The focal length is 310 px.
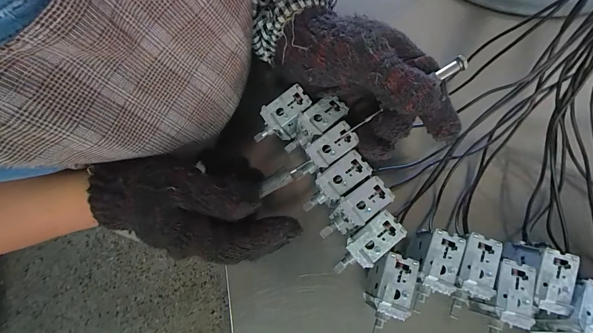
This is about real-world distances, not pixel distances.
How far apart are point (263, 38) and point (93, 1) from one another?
0.451ft

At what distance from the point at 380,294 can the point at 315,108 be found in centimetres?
13.8

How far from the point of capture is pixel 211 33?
21.7 cm

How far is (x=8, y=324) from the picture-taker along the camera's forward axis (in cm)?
103.9

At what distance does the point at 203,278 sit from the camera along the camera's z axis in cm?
116.1

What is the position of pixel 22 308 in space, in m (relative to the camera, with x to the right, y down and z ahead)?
(-0.947, 0.490, 1.077)

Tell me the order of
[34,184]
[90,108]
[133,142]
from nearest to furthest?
[90,108]
[133,142]
[34,184]

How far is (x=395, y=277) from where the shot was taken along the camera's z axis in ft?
0.674

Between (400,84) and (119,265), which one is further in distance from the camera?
(119,265)

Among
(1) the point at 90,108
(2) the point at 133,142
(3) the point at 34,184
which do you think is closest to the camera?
(1) the point at 90,108

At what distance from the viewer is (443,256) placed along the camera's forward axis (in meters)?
0.207

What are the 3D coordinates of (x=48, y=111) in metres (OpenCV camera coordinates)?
(-0.134, -0.030, 0.169)

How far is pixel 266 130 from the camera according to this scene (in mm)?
260

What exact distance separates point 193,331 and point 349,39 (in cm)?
119.1

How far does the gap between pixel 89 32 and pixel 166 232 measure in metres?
0.123

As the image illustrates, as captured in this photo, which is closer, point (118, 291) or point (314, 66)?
point (314, 66)

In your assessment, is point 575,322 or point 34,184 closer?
point 575,322

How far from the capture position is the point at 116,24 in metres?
0.175

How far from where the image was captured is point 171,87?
0.708 feet

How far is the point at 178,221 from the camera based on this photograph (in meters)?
0.207

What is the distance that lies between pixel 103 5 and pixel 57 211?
299 mm

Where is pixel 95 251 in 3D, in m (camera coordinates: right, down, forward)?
(-0.756, 0.320, 1.174)

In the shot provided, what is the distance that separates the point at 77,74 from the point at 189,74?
0.067 metres
